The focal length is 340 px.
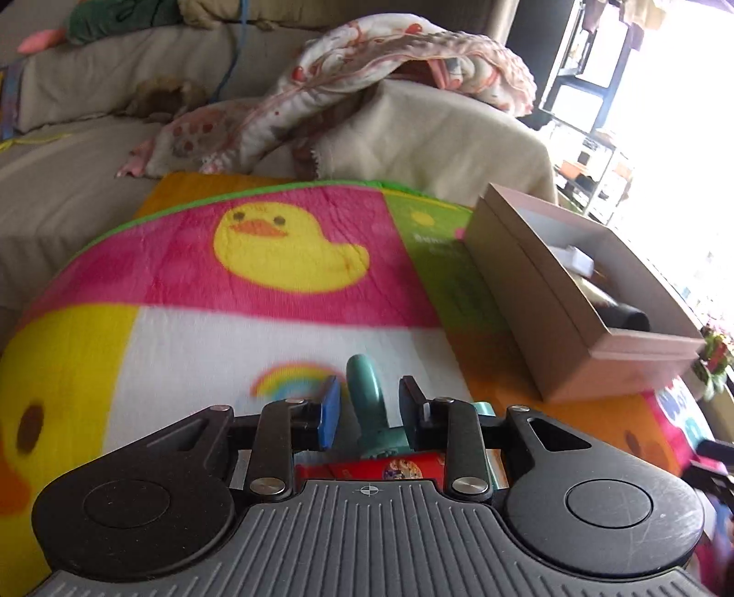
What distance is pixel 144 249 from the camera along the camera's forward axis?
0.680ft

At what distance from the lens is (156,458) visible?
61mm

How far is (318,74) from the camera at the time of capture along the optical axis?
365 mm

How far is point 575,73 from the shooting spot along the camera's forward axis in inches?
73.35

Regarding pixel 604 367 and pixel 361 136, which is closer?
pixel 604 367

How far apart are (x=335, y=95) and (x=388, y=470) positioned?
40.1cm

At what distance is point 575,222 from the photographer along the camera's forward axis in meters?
0.331

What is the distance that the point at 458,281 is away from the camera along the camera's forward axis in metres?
0.280

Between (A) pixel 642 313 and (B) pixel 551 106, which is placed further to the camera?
(B) pixel 551 106

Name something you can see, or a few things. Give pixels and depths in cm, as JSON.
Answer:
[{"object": "red lighter", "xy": [389, 468], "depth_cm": 11.8}, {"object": "blanket", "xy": [368, 74], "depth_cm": 34.3}]

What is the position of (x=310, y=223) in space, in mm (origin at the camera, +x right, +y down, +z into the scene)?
(-49, -70, 288)

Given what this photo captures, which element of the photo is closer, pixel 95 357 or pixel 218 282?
pixel 95 357

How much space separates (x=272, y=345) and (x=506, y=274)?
7.35 inches

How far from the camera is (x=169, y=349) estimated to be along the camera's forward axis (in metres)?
0.155

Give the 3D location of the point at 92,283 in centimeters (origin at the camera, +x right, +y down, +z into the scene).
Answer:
(-18.1, -1.4, 17.3)

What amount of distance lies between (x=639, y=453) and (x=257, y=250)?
1.076 ft

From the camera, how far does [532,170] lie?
0.412m

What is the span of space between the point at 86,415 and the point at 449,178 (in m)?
0.437
